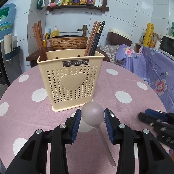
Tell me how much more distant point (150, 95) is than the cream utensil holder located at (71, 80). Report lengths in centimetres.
About 14.2 cm further away.
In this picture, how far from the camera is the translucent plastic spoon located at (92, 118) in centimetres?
About 11.0 cm.
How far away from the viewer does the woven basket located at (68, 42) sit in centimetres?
Close to 58.7 cm.
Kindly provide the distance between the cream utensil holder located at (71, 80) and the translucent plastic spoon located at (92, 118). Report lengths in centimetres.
~9.6 cm
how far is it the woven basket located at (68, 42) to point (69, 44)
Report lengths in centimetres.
~1.7 cm
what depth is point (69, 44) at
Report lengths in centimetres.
59.9 cm from the camera.
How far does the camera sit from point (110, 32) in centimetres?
I'd estimate 73.0 cm.
